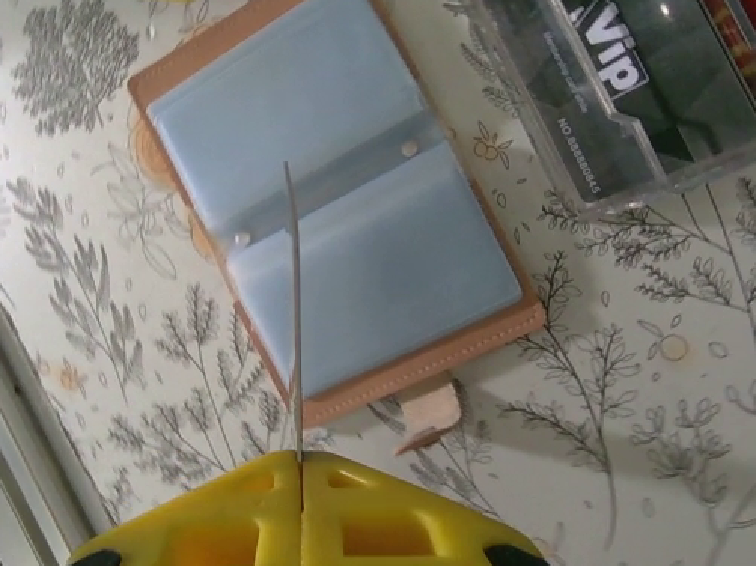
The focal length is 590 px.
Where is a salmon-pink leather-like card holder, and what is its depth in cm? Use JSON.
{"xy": [300, 80], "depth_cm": 22.0}
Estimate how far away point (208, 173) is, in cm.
23.1
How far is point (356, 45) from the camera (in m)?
0.21
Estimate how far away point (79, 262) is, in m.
0.26
